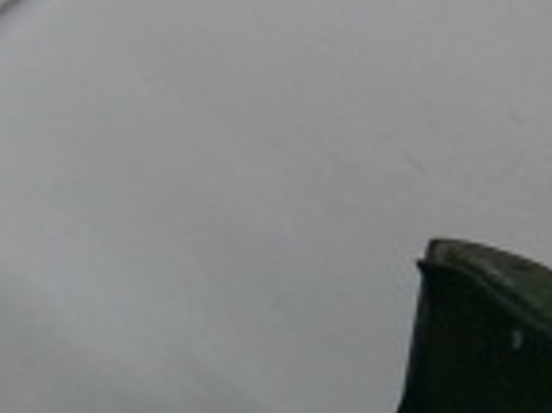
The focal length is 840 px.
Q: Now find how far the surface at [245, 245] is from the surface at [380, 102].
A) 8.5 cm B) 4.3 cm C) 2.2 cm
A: B
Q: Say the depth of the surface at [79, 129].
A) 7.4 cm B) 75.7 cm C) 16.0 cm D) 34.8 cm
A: C
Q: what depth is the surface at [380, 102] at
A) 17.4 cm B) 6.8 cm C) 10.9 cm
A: A
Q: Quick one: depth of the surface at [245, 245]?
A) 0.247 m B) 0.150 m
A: B
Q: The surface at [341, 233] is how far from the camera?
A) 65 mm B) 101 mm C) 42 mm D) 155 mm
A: D
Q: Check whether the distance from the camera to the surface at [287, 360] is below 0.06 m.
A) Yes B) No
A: B
